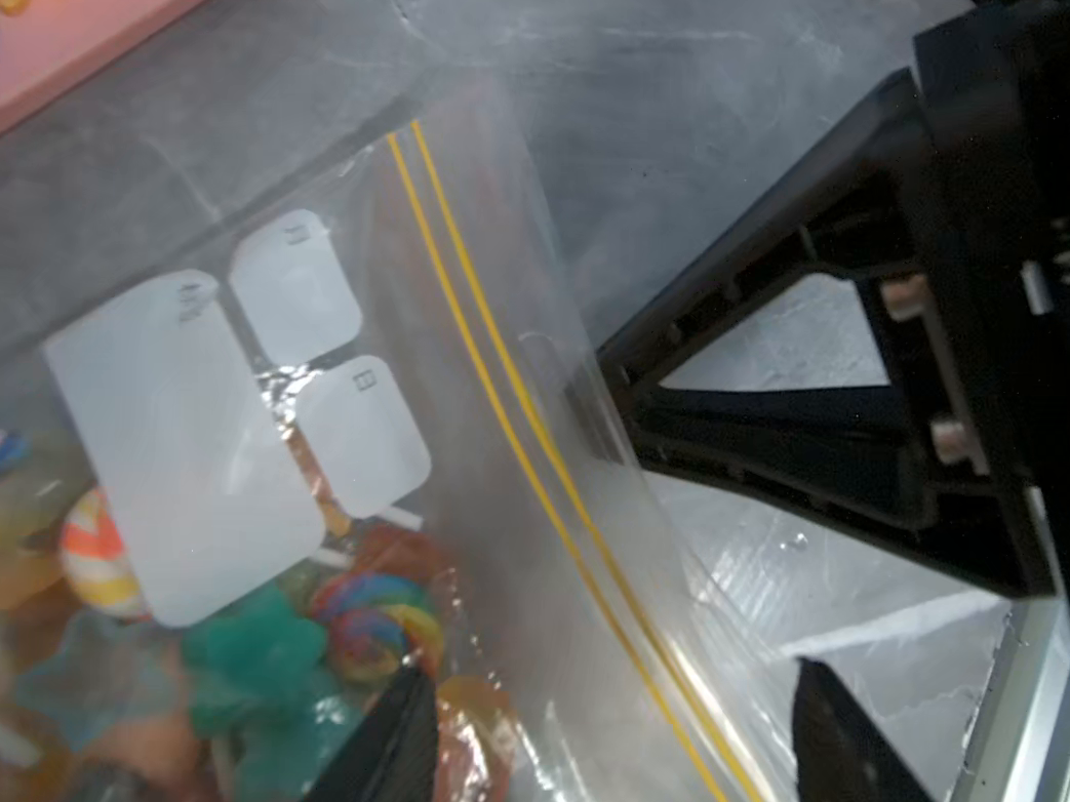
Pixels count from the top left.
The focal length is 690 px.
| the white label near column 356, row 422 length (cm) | 3.0 |
